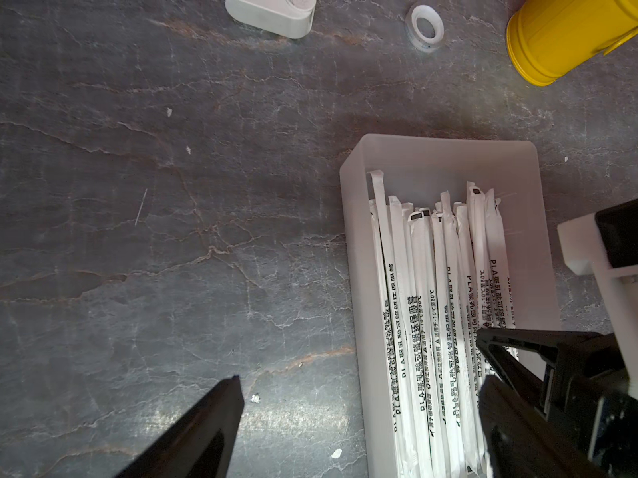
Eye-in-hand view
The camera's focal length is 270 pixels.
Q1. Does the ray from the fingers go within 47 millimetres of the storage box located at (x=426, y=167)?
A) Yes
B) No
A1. B

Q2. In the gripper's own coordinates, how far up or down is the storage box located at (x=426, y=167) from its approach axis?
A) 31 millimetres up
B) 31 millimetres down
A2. A

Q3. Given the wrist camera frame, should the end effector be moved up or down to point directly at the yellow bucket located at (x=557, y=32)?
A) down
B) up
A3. B

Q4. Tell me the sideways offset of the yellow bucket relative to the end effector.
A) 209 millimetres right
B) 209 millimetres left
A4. A

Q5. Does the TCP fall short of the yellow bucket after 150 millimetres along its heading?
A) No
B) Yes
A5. B

